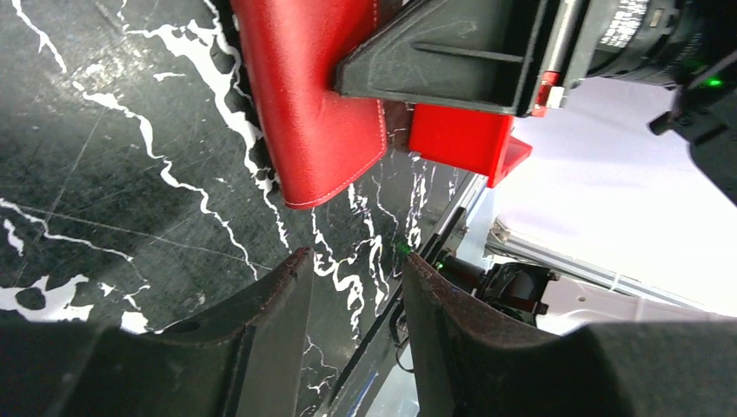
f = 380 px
Query: how far till the fingertips are even with the holder located at (314, 96)
I need it in inches. Answer in JSON.
Result: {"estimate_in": 2}
Query: Which way is the holder located at (314, 96), left or right of the gripper jaws? Answer in JSON.
Result: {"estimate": "left"}
